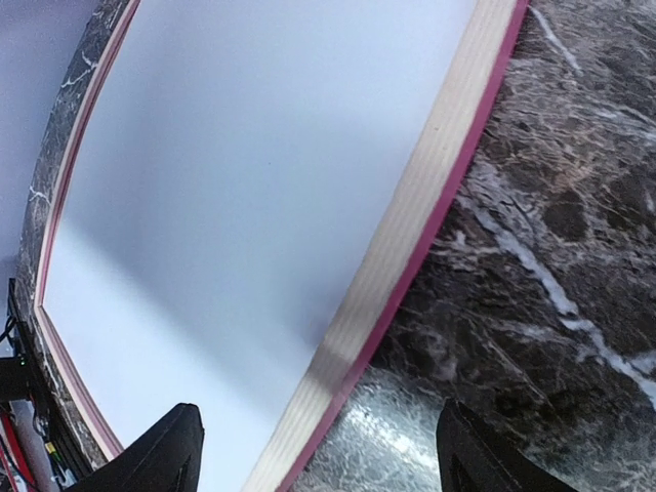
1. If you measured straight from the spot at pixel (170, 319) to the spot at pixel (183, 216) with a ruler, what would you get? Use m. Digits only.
0.058
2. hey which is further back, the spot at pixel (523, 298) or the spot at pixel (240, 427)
spot at pixel (240, 427)
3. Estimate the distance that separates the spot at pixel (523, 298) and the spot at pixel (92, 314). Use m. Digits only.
0.283
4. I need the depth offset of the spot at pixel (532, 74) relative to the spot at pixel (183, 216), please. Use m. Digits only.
-0.077
